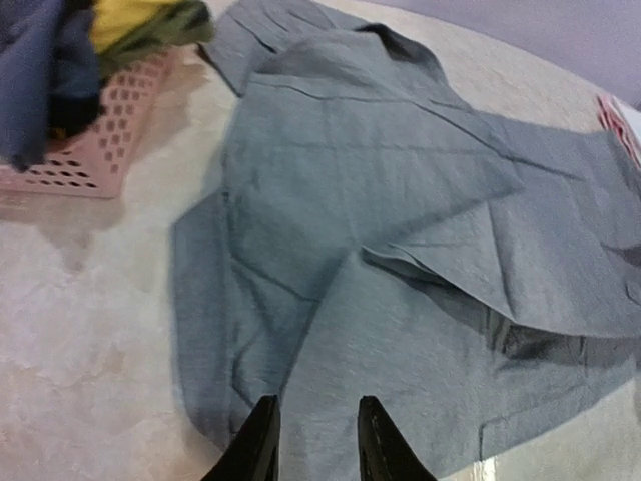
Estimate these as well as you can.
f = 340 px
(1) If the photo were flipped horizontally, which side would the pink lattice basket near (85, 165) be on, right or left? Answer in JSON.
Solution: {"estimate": "right"}
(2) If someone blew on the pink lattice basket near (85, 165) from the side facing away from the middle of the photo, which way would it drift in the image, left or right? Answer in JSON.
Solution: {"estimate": "right"}
